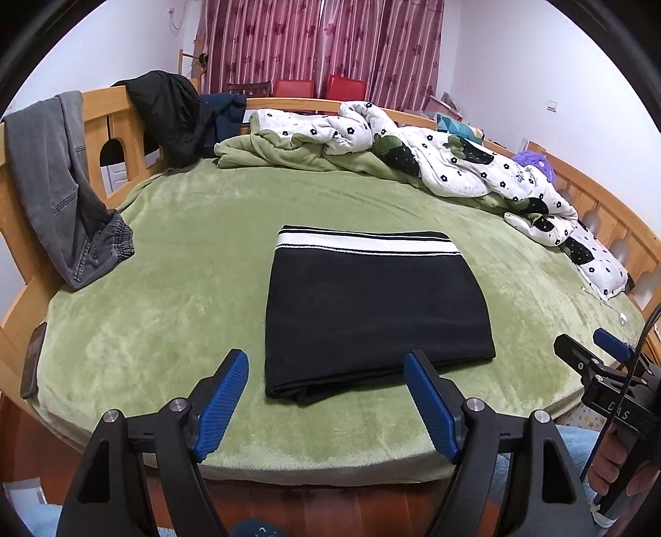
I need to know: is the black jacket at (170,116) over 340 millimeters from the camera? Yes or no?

yes

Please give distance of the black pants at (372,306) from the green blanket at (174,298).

About 29.9 centimeters, straight-line.

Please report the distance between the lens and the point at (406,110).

Estimated at 202.6 centimeters.

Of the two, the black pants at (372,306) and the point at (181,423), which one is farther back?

It would be the black pants at (372,306).

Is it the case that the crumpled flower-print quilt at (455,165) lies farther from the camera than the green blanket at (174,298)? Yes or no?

yes

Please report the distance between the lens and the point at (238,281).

Maybe 39.2 centimeters.

